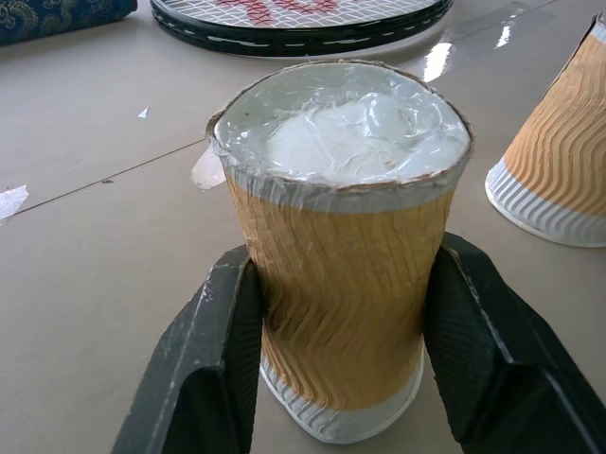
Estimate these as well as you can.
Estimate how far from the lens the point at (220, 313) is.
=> Approximately 2.6 inches.
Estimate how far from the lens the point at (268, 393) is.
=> Approximately 4.2 inches.
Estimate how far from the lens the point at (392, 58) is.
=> Approximately 12.0 inches.
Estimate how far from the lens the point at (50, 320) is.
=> Approximately 4.9 inches.
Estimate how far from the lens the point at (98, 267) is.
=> Approximately 5.6 inches.
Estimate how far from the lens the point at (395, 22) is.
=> Approximately 11.3 inches.
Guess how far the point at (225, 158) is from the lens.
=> Approximately 2.8 inches.
